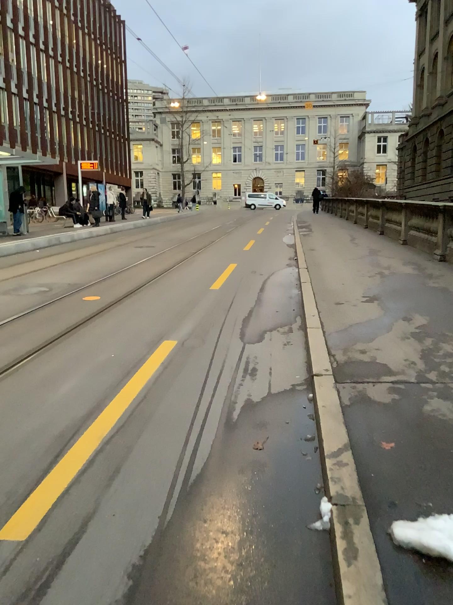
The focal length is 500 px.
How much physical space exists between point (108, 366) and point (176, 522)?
7.66ft

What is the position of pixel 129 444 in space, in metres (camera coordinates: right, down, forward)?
(-0.58, 0.90, 3.04)

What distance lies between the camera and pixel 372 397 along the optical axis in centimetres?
342

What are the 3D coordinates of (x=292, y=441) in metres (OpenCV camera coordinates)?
(0.40, 0.88, 3.02)

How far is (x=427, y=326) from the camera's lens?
4.94 meters

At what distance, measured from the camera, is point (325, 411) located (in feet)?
10.9

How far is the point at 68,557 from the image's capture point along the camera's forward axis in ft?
6.85

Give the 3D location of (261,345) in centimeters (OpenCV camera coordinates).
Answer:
(35, 48, 490)

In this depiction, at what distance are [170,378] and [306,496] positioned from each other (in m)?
1.88

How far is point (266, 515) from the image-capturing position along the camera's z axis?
233 centimetres

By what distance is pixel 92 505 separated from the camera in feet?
8.00

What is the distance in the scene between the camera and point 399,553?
1.96 metres

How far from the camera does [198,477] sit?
8.77 feet

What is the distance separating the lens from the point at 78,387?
13.0 feet

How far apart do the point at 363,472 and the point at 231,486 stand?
672mm

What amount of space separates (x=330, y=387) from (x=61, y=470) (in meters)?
1.92

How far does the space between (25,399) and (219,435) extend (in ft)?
5.26

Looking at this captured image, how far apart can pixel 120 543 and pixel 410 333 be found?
137 inches
